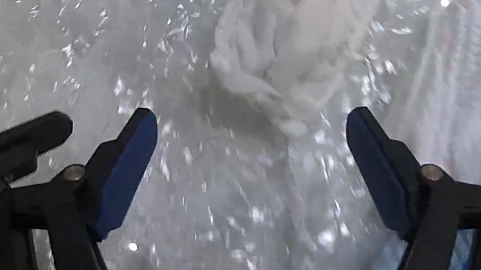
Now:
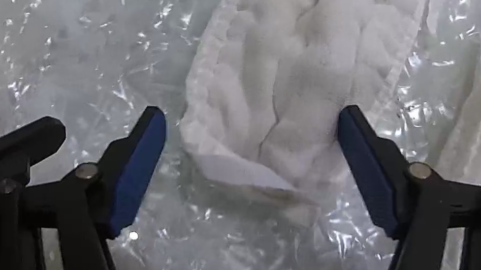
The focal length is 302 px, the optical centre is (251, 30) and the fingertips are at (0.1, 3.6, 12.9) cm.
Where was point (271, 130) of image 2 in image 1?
[272, 62]
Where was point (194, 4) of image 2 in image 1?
out of view
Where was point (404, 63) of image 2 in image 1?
[368, 27]
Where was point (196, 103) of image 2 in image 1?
[221, 44]
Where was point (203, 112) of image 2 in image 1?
[226, 50]
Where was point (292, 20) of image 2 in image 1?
out of view
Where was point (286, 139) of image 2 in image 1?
[282, 67]
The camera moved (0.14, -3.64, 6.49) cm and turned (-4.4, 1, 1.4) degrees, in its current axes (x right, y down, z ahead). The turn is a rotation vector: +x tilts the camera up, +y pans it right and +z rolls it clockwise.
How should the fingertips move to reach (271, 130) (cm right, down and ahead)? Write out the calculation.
In image 1: (272, 62)
Lens distortion: small
Without the rotation = (272, 62) rotated by (4.4, -1, -1.4) degrees = (267, 38)
Shift in y = 38 - 130 = -92 px
Pixels from centre = 38 - 30 = 8 px
Depth = (focal length * move down - pixels from centre * move ahead) / shift = (302 * (-3.64) - 8 * 6.49) / (-92) = (-1099.28 - 51.92) / (-92) = -1151.2 / (-92) = 12.5 cm
Right of the camera: about 0.9 cm
Down from the camera: about 4.3 cm
Offset = (right, down, depth) - fingertips = (0.9, 4.3, 12.5) - (0.1, 3.6, 12.9) = (0.8, 0.7, -0.4) cm
Would closing now pinch that exact spot? yes
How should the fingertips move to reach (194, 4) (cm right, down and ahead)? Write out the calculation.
In image 1: out of view, so can't triangulate
Depth by eye: about 16.3 cm
Right of the camera = (x - centre x) * depth / focal length = (194 - 251) * 16.3 / 302 = -3.1 cm
Down from the camera = (y - centre y) * depth / focal length = (4 - 30) * 16.3 / 302 = -1.4 cm
Offset = (right, down, depth) - fingertips = (-3.1, -1.4, 16.3) - (0.1, 3.6, 12.9) = (-3.2, -5.0, 3.4) cm
Would closing now pinch that exact spot? no
